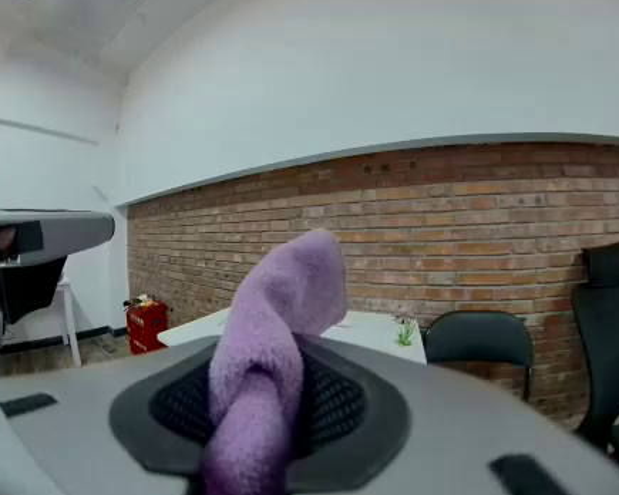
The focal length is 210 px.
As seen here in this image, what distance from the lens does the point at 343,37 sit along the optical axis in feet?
2.477

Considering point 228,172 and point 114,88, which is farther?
point 114,88

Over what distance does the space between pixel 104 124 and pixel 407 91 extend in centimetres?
287.2

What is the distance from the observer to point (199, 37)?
1093 millimetres

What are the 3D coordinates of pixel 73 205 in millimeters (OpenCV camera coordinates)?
(-2308, -373, 1309)

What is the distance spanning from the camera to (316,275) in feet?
0.414

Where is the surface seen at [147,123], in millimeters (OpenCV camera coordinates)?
(-1396, -1106, 1360)

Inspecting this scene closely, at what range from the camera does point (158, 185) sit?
1287 mm

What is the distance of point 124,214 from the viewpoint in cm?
178.1

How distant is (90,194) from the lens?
1.463 meters

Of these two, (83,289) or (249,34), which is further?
(83,289)

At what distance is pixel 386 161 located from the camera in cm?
89.5

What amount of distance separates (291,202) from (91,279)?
2238 millimetres

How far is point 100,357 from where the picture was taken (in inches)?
48.64

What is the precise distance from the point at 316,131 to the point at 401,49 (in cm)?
52.6

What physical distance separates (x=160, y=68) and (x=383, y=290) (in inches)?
99.90

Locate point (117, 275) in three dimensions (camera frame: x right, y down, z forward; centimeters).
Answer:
(-201.4, 35.1, 172.5)

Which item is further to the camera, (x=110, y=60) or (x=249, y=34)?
(x=110, y=60)

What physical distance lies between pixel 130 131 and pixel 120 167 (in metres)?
0.395

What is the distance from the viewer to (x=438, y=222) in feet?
2.748

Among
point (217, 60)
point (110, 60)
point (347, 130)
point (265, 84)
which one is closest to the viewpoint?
point (347, 130)

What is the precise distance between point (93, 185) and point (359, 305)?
2.659 meters

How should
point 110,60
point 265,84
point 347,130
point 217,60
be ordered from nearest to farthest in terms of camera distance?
point 347,130 → point 265,84 → point 217,60 → point 110,60
